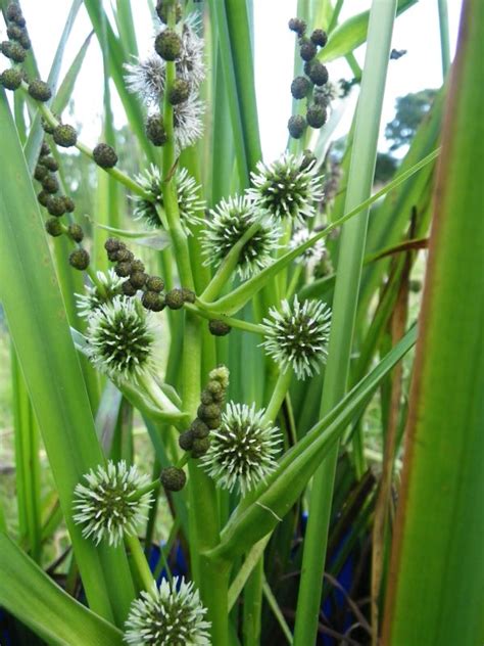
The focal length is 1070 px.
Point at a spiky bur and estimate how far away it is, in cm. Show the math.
Position in the image: (242, 449)
Endpoints: (230, 491), (254, 405)
Apparent size = √((254 − 230)² + (491 − 405)²) = 89 px
Real size ≈ 2.2 cm
Distance from the camera = focal length × real size / apparent size = 1070 × 2.2 / 89 = 26.4 cm
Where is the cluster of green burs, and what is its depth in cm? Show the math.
Position in the image: (308, 81)
Endpoints: (299, 138), (304, 21)
Apparent size = √((304 − 299)² + (138 − 21)²) = 117 px
Real size ≈ 3.0 cm
Distance from the camera = focal length × real size / apparent size = 1070 × 3.0 / 117 = 27.4 cm
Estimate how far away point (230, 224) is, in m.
0.283
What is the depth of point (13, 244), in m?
0.263
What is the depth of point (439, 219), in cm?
18.7
